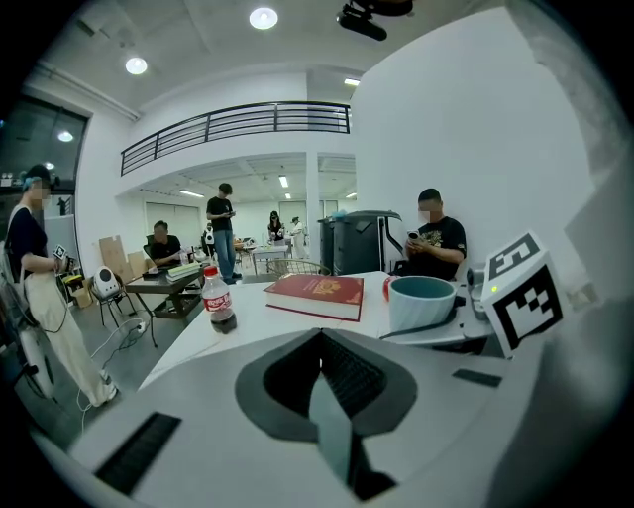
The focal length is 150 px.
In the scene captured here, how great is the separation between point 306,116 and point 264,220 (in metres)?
3.84

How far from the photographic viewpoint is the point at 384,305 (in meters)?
0.41

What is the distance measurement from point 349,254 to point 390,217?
532 mm

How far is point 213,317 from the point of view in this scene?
281 millimetres

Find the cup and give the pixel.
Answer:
[421, 302]

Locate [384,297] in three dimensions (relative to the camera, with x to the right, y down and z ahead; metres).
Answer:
(0.201, 0.128, 0.416)

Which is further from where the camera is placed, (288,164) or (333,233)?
(288,164)

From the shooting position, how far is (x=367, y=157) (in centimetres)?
215.1

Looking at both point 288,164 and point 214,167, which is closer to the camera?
point 214,167

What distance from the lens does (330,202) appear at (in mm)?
5467

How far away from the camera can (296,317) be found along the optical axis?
0.37 m

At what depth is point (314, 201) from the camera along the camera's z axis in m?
2.74

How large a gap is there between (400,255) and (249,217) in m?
5.40

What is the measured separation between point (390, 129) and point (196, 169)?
145.91 inches

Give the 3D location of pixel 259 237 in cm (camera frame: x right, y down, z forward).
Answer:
(-224.0, -64.6, 547.8)

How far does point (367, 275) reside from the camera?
665mm

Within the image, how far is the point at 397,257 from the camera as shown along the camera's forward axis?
1.36 meters

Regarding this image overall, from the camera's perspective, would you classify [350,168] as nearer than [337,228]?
No
